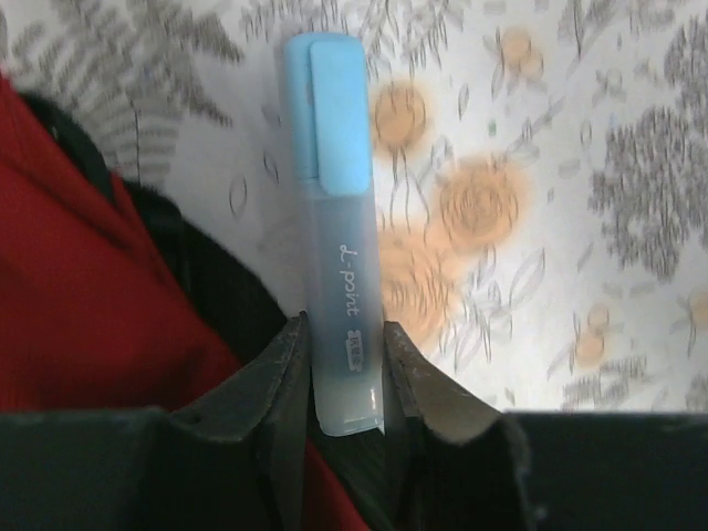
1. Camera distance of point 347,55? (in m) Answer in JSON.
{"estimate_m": 0.131}
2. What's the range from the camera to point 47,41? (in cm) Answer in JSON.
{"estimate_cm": 13.3}
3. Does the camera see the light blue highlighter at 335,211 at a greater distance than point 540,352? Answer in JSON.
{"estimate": false}
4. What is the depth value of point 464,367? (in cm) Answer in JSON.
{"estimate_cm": 16.5}
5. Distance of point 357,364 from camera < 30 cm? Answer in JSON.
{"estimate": true}
